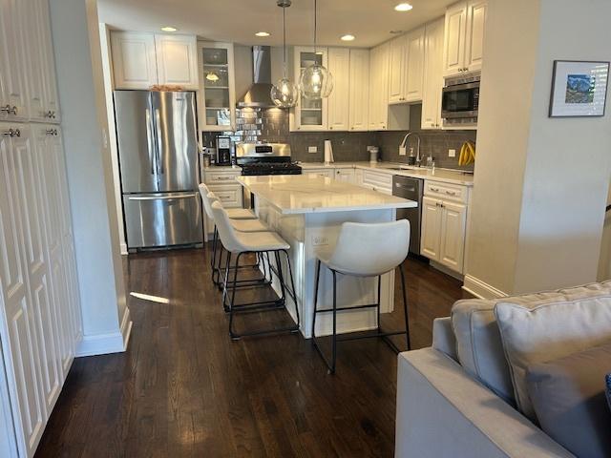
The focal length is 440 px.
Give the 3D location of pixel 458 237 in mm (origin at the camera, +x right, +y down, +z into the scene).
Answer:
(1342, 71, 3896)

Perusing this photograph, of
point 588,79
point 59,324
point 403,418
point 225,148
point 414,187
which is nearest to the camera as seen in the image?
point 403,418

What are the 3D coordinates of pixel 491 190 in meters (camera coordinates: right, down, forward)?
(1.42, -0.30, 3.40)

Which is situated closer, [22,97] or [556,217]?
[22,97]

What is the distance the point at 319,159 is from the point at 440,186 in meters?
2.70

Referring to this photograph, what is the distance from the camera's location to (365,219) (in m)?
2.88

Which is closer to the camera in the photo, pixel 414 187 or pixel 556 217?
pixel 556 217

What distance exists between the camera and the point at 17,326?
162cm

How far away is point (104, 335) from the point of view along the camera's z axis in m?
2.71

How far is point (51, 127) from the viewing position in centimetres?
225

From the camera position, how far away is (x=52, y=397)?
2039 millimetres

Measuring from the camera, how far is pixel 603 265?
381 centimetres

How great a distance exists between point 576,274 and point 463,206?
0.98 meters

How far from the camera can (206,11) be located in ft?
14.0

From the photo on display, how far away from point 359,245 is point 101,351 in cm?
171

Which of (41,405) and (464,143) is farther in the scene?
(464,143)

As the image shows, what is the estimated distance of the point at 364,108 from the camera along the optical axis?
20.4 feet

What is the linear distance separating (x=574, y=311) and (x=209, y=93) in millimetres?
5329

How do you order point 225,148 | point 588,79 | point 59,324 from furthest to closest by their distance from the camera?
point 225,148 > point 588,79 > point 59,324

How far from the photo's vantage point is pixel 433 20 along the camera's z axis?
14.9 ft

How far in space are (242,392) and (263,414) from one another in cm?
23

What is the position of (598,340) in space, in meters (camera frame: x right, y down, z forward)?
(0.70, 0.26, 1.06)

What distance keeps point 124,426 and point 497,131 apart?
3.05 m
